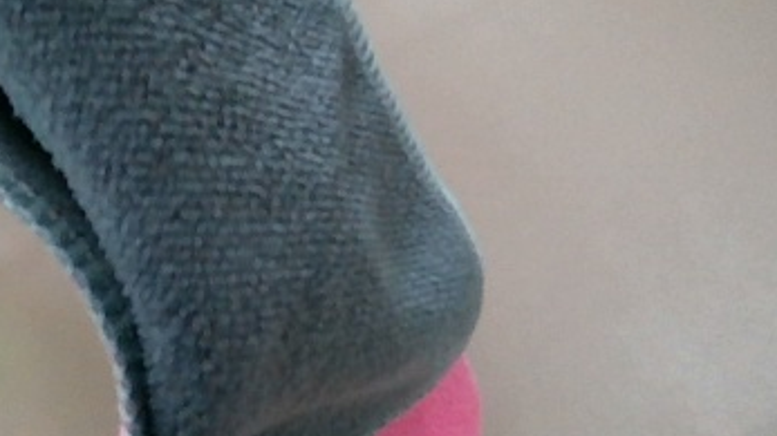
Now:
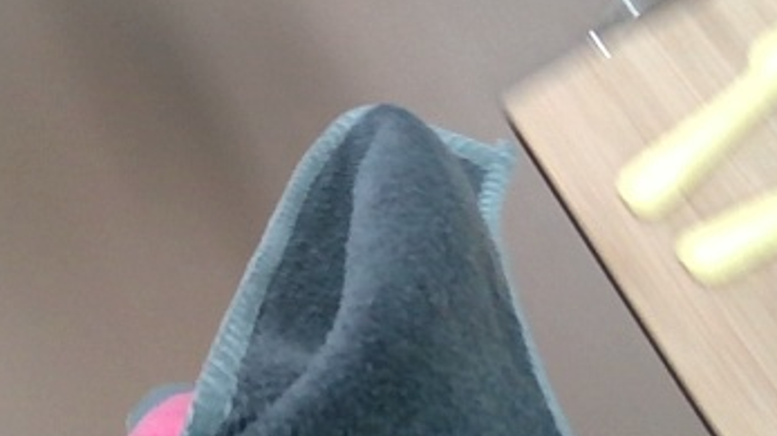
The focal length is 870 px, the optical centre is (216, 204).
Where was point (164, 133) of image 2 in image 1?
hidden
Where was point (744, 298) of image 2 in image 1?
out of view
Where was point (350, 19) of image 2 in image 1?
[573, 330]
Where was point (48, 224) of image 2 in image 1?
out of view
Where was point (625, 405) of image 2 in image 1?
out of view
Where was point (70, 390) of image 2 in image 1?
out of view
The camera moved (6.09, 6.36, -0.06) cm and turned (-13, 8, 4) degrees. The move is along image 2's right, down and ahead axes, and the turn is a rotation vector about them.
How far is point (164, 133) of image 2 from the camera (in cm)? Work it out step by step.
Same point in image 1: hidden, so can't triangulate
Depth by eye ≈ 63.3 cm
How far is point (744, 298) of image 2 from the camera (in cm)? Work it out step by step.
Same point in image 1: out of view, so can't triangulate
Depth by eye ≈ 45.0 cm
